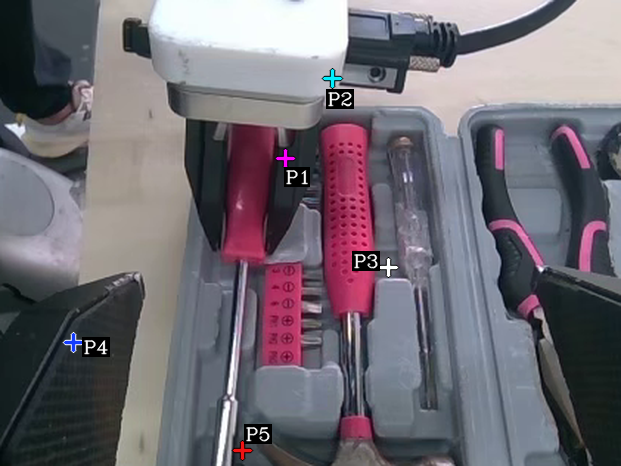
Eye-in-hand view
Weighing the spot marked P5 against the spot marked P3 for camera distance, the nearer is the spot marked P5.
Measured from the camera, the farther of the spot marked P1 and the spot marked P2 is the spot marked P1.
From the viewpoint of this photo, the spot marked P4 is seven centimetres away.
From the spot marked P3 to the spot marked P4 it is twenty centimetres.
